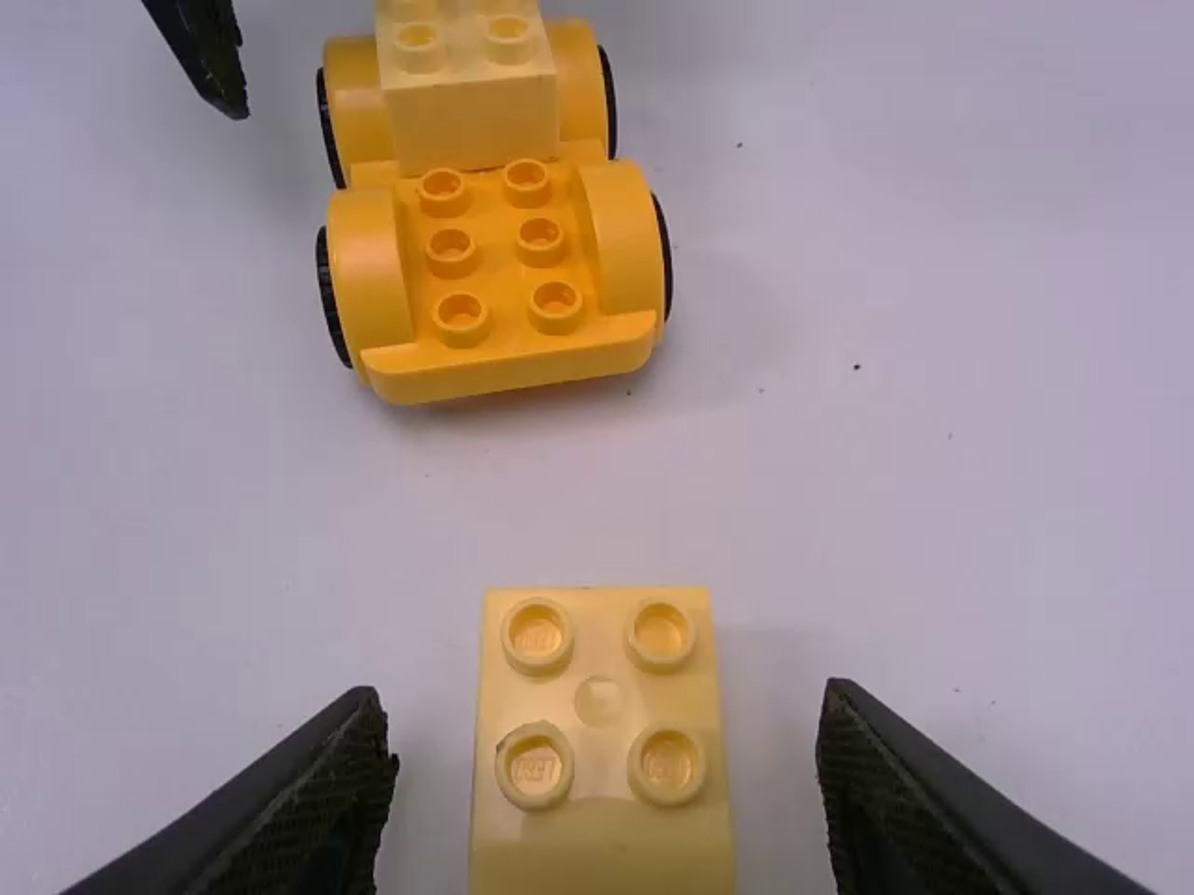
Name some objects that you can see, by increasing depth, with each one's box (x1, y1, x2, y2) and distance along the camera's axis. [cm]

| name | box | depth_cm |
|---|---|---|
| pale yellow toy block | [470, 589, 735, 895] | 8.9 |
| pale yellow toy block | [326, 142, 666, 405] | 12.8 |
| pale yellow toy block | [375, 0, 560, 175] | 13.0 |
| yellow toy car | [317, 0, 672, 405] | 13.4 |

